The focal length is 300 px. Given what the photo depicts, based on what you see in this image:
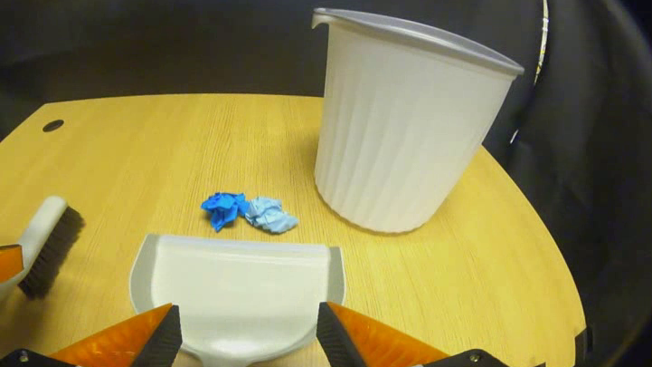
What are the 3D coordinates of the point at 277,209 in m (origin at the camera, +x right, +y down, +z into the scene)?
(-0.052, 0.032, 0.306)

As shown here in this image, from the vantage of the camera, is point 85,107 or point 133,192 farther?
point 85,107

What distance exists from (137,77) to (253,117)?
0.284 meters

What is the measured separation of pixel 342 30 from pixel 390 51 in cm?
5.0

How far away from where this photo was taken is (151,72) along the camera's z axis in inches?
18.50

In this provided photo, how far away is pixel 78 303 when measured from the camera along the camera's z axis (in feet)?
0.589

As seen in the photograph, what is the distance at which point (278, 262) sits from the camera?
280mm

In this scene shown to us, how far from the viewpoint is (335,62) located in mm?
243

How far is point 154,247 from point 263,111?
1.151 ft

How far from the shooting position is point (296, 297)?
25.3 cm

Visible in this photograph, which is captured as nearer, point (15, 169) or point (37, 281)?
point (37, 281)

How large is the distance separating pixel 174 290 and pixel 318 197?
0.210m

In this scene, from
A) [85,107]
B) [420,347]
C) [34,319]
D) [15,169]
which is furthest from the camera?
[85,107]

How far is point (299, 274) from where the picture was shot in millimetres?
275

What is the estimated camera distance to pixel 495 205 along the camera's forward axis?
0.425m

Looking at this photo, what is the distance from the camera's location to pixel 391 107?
227 millimetres

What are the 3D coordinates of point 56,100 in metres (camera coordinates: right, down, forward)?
(-0.626, -0.241, 0.440)

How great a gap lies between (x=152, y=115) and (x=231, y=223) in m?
0.315

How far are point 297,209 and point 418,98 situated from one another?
0.201 metres

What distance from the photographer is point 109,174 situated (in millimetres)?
313

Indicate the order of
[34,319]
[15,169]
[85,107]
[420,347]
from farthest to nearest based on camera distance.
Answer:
[85,107] → [15,169] → [34,319] → [420,347]

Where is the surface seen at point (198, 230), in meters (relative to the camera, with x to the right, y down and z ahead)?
(-0.135, 0.059, 0.285)

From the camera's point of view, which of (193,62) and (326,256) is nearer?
(326,256)
